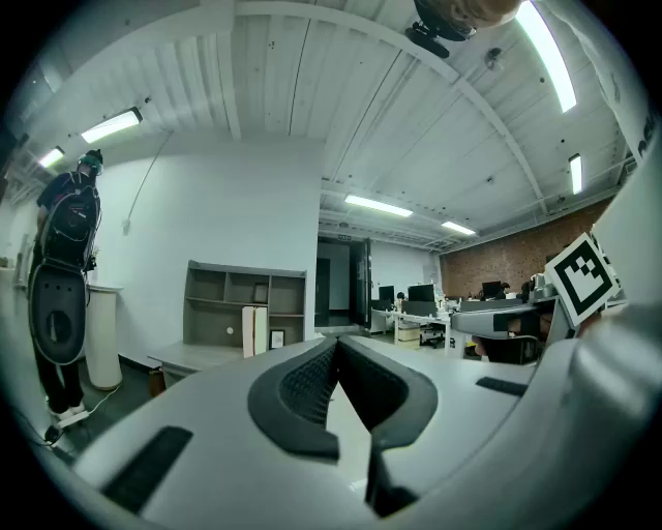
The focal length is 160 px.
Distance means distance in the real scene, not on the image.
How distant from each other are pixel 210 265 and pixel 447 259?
6276 millimetres

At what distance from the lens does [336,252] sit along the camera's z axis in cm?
519.8

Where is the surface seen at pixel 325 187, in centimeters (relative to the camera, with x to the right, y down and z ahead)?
(-9.5, -112.1, 222.1)

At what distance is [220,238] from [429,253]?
5905 millimetres

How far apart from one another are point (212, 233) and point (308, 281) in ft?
2.852

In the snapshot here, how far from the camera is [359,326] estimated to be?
391.7 cm

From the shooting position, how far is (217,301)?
90.0cm

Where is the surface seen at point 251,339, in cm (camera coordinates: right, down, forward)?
(-47.8, 46.1, 82.3)

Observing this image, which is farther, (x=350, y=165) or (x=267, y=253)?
(x=350, y=165)

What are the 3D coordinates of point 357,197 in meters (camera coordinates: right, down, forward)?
(0.344, -0.872, 1.987)

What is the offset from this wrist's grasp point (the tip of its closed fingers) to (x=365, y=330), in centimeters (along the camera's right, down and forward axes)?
(87.7, 173.2, 371.9)

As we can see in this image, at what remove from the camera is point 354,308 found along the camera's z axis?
4311 mm

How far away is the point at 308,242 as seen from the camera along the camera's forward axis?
1293 millimetres

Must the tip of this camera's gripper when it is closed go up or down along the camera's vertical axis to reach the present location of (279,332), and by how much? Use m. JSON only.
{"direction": "down", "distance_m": 0.479}

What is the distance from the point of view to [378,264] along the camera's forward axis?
4.307m

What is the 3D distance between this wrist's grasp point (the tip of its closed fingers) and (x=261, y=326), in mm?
922

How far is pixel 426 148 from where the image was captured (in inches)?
59.02

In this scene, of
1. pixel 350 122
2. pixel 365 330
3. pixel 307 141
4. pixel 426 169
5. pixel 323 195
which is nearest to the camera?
pixel 350 122

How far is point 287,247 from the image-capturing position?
122.8 cm

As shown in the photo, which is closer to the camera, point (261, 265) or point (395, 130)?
point (261, 265)

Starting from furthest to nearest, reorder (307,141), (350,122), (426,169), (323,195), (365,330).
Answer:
(365,330) > (323,195) > (426,169) > (307,141) > (350,122)

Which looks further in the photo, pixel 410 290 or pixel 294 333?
pixel 410 290

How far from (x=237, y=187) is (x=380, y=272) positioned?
12.840 ft

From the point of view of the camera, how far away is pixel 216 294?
3.291ft

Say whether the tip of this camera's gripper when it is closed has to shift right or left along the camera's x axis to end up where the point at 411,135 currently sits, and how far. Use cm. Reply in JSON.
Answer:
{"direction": "right", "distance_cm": 88.7}

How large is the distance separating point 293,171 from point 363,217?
2.080m

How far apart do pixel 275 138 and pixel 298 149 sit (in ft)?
0.973
